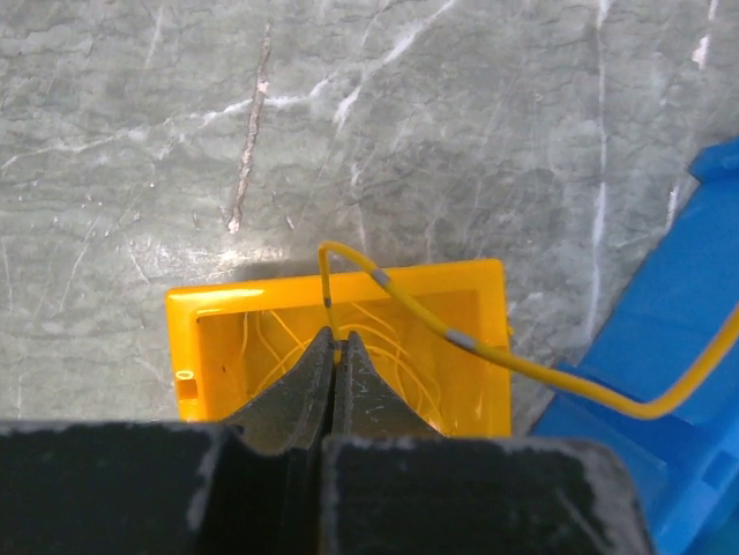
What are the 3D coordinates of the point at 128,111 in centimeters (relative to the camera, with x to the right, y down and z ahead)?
(-11.5, -7.9, 23.5)

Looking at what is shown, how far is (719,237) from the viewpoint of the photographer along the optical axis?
0.745ft

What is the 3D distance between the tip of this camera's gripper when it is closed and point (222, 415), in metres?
0.073

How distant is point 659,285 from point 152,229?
0.249 m

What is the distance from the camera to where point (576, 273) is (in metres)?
0.265

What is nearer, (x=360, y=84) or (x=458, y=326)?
(x=458, y=326)

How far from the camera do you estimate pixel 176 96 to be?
237mm

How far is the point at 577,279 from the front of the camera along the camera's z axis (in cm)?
26.5

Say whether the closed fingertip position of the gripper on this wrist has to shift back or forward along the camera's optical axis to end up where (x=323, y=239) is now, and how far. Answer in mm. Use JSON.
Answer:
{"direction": "forward", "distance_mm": 101}

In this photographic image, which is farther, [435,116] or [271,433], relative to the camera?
[435,116]

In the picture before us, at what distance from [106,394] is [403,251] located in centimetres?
16.5

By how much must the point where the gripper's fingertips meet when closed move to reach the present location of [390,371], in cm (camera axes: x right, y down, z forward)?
(1.9, 3.0, 10.6)

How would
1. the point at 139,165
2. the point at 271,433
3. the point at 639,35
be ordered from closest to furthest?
1. the point at 271,433
2. the point at 139,165
3. the point at 639,35

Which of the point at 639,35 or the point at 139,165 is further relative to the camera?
the point at 639,35

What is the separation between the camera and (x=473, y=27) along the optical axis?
24.9 centimetres

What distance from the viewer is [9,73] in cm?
22.8

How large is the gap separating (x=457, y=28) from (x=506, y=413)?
0.608 ft

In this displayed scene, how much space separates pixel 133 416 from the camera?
9.70 inches

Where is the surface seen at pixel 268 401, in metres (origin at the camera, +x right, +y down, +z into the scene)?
(-0.018, 0.022, 0.089)

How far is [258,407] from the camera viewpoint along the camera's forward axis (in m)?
0.087

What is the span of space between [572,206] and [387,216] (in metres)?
0.098

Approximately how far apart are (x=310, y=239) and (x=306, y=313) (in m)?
0.037

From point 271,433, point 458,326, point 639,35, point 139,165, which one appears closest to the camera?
point 271,433

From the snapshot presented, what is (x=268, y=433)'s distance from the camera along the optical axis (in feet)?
0.243

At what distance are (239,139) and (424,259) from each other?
0.109m

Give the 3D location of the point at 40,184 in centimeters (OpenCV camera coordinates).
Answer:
(-15.6, -4.4, 23.3)

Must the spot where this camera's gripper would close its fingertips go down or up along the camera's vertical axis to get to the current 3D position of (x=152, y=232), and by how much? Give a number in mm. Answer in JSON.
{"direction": "up", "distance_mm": 40}
